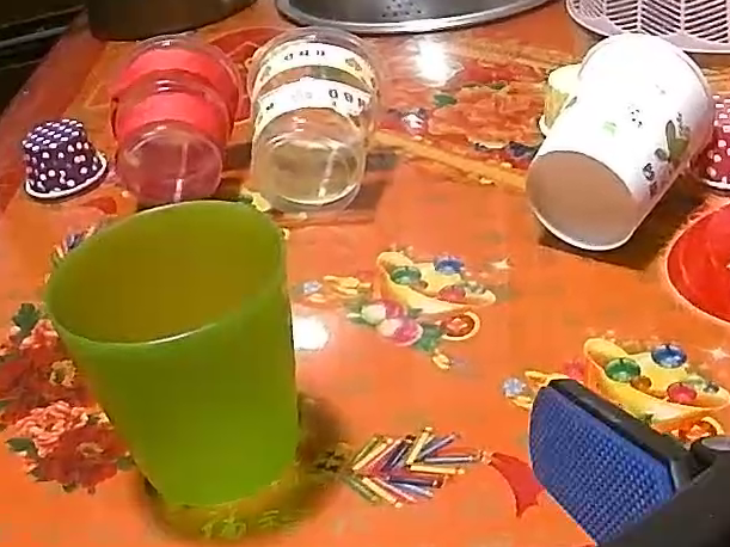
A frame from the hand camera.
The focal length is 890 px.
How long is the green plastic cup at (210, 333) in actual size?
Approximately 9.9cm
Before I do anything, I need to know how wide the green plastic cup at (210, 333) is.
Approximately 6.3cm
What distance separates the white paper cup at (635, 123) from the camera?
Approximately 34.3cm
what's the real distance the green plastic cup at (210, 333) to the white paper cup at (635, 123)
Approximately 20.9cm
